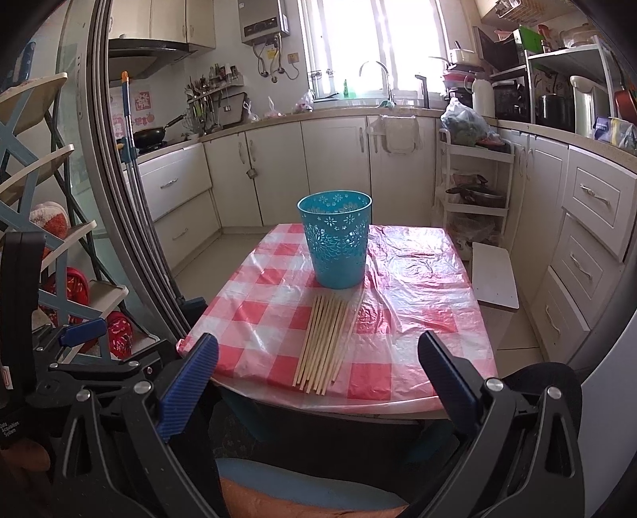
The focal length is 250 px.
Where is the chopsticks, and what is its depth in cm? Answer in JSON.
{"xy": [329, 341], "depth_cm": 38.5}
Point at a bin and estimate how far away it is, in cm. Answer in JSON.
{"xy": [337, 239], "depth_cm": 42.4}
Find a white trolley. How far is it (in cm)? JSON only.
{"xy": [476, 209], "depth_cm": 102.0}
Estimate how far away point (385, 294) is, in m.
0.46
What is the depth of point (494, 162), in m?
1.03
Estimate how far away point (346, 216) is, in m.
0.40
